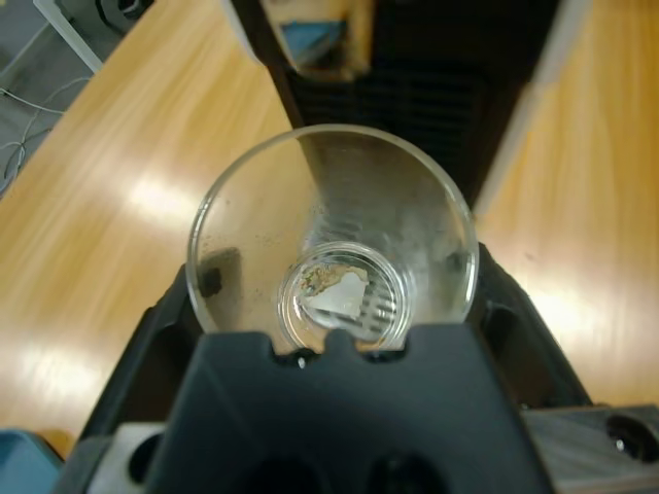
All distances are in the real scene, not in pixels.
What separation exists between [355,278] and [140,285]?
0.548ft

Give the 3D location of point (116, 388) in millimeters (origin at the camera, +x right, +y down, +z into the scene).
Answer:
(-49, 27, 67)

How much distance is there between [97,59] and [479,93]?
1681 millimetres

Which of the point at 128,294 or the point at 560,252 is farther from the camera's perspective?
the point at 128,294

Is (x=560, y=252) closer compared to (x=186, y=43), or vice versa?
(x=560, y=252)

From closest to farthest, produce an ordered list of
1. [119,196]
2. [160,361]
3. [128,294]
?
[160,361] → [128,294] → [119,196]

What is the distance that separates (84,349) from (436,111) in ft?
0.84

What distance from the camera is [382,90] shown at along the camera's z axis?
103 millimetres

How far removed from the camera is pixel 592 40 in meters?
0.23

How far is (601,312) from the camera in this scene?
162 millimetres

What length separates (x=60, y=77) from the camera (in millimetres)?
1723

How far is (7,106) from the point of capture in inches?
68.09

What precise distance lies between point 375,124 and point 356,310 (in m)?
0.08

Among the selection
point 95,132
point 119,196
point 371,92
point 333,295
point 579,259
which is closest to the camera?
point 371,92

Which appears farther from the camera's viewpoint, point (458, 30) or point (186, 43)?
point (186, 43)

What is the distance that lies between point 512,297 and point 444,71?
0.07m

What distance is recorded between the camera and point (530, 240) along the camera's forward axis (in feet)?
0.60

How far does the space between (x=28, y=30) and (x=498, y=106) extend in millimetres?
3017

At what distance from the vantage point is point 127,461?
0.163 feet

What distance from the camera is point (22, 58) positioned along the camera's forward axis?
5.992 feet

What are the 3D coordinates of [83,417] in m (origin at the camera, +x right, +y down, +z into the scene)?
(-0.160, 0.095, 0.190)

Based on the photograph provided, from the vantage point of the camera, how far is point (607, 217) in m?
0.18

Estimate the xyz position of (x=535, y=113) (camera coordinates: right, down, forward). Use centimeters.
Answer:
(14.0, -10.8, 21.3)
